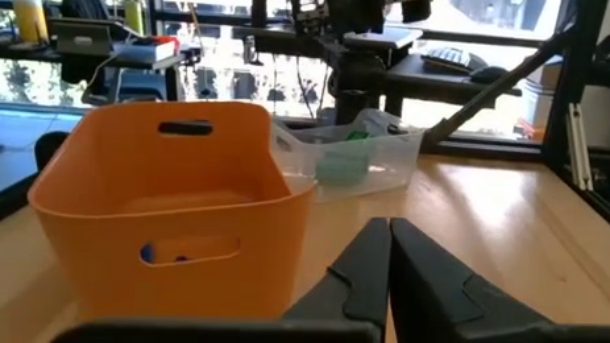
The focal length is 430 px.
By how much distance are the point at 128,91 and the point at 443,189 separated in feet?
8.739

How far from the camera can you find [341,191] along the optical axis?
582mm

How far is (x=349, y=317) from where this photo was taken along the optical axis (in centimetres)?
5.9

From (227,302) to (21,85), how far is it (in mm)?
3947

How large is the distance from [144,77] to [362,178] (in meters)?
2.531

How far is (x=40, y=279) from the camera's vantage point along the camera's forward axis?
1.356ft

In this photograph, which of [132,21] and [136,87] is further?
[136,87]

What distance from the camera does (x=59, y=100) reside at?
3546 mm

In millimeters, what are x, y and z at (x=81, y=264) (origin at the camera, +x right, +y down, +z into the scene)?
(-141, 59, 285)

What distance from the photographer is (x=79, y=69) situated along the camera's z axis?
2120 mm

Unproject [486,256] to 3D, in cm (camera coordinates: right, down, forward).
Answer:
(20.5, 9.6, 46.2)

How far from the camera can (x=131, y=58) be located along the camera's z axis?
78.75 inches

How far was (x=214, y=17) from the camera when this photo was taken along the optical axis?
323.0 cm

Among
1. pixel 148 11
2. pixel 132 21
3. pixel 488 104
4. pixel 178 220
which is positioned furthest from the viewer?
pixel 148 11

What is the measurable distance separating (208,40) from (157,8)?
1.467 ft

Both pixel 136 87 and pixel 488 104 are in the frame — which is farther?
pixel 136 87

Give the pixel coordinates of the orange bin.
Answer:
[174, 207]

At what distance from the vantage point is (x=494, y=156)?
74.2cm
